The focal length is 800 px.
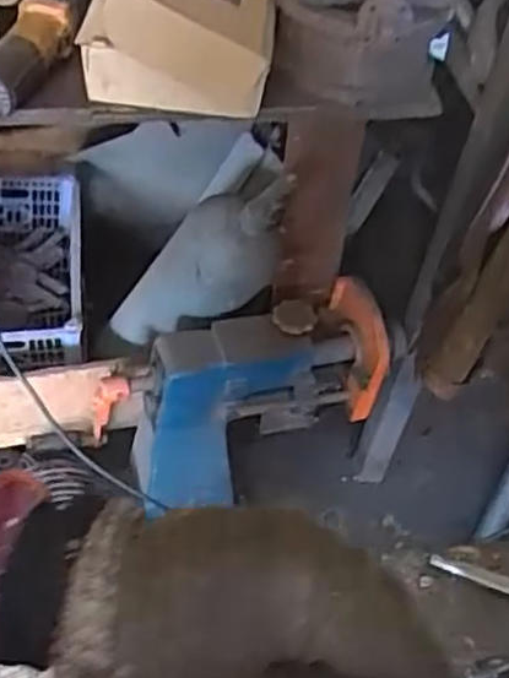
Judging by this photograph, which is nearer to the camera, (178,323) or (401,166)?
(178,323)

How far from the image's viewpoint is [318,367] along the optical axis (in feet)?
4.315

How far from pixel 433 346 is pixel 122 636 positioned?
91.0 cm

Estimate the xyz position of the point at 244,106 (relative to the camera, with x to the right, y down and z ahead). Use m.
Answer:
(-0.013, -0.274, 0.975)

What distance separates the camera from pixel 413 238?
159.0cm

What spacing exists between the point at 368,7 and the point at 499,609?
0.718 metres

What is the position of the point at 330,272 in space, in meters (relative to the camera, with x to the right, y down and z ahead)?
(0.124, -0.107, 1.334)

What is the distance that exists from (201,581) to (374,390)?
1005 mm

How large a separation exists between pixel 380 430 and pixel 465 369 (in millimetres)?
416

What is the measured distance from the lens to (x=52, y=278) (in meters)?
1.633

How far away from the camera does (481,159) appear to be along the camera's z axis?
1042 millimetres

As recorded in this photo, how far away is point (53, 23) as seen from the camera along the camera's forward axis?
970 millimetres

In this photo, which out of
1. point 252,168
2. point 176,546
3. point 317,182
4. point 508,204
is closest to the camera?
point 176,546

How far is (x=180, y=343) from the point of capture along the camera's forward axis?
1240mm

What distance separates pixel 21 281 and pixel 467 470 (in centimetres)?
101.2

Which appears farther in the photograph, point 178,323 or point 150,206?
point 150,206

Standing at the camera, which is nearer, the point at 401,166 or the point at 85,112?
the point at 85,112

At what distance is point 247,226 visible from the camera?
1167mm

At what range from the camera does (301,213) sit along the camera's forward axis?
1187mm

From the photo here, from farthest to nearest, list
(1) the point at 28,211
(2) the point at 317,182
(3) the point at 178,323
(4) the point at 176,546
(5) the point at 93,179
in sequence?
(5) the point at 93,179
(1) the point at 28,211
(3) the point at 178,323
(2) the point at 317,182
(4) the point at 176,546

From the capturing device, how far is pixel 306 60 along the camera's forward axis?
1.038 meters

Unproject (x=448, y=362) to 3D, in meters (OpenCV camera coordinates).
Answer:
(0.254, 0.032, 1.062)

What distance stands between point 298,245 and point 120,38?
1.479 feet
